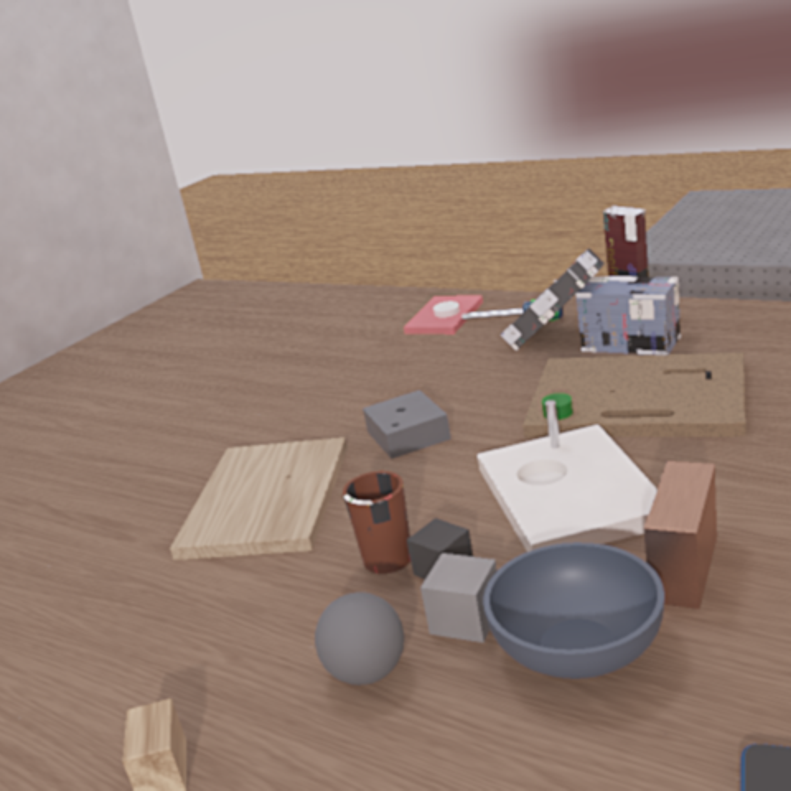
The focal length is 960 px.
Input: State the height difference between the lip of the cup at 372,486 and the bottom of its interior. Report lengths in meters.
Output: 0.06 m
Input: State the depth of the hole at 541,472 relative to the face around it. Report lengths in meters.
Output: 0.01 m
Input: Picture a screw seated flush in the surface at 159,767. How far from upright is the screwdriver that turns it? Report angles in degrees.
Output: 90°
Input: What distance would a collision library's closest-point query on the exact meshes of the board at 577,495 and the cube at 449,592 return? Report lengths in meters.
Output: 0.05 m
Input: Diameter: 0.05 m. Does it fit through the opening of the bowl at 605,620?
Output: yes
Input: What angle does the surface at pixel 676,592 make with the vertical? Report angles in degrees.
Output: 0°
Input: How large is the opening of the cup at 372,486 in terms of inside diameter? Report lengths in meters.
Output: 0.04 m
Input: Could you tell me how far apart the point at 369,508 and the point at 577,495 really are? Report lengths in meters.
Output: 0.17 m
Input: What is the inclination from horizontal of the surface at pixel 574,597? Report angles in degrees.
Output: 36°
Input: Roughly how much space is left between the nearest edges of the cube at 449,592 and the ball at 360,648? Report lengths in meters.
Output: 0.02 m
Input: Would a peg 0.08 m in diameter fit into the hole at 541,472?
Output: no
